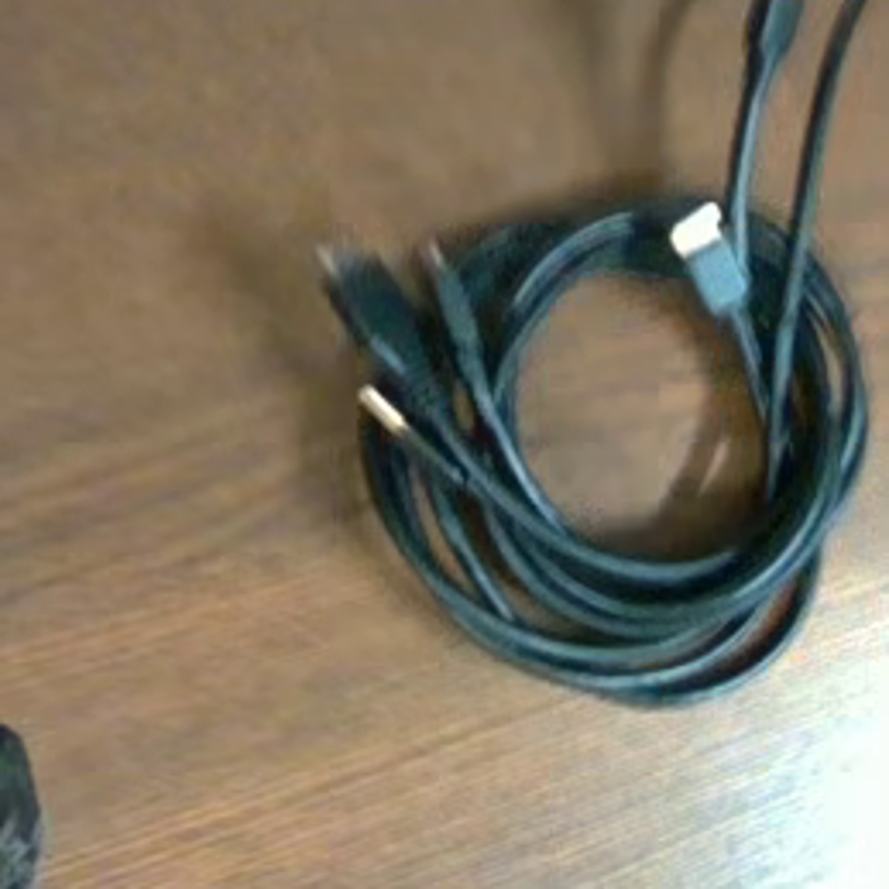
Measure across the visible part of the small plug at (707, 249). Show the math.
Actual size ~ 2.9 cm
Edge pixels: (689, 214), (737, 309)
Size in pixels = sqrt((737 - 689)**2 + (309 - 214)**2) = 106 px
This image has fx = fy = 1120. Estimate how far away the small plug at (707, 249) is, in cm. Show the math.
Depth = focal length * actual size / size in pixels = 1120 * 2.9 / 106 = 30.6 cm
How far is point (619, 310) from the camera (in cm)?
31.1
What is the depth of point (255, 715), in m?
0.270
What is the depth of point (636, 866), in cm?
29.1
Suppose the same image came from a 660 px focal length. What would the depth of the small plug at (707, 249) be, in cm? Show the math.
Depth = focal length * actual size / size in pixels = 660 * 2.9 / 106 = 18.1 cm
